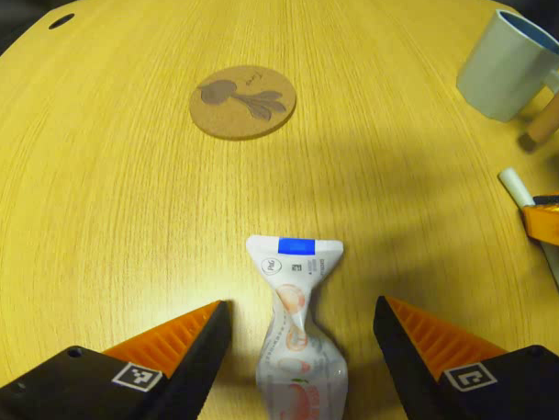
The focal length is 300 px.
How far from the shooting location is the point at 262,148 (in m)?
0.19

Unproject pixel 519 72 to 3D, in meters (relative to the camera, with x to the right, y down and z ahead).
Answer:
(0.185, -0.118, 0.146)

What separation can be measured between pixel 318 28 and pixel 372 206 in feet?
0.74

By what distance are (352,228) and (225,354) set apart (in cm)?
10.6

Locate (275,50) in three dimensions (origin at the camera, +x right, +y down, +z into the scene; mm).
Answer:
(-7, -164, 231)

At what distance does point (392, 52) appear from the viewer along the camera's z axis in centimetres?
23.1

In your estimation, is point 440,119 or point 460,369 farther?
point 440,119

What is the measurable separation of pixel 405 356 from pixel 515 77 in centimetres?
23.5

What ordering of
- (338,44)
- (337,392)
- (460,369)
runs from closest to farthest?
(460,369) → (337,392) → (338,44)

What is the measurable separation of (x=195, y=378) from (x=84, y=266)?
114 mm

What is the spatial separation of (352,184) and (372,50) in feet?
0.56

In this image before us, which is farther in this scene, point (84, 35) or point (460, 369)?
point (84, 35)

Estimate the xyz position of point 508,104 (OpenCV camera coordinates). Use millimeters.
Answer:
(194, -99, 179)

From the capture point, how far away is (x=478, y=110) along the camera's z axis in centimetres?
20.2

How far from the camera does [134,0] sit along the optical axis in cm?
31.1

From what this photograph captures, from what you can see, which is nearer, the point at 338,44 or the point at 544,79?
the point at 544,79

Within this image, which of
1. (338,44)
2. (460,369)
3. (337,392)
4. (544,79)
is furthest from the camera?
(338,44)

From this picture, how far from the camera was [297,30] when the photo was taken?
24.6 centimetres

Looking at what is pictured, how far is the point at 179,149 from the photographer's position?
18.6cm

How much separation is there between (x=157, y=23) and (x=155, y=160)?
0.785ft

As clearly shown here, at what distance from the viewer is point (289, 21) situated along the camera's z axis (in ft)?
0.84

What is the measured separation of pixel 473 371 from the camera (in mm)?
63

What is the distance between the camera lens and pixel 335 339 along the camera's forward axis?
14.0 centimetres
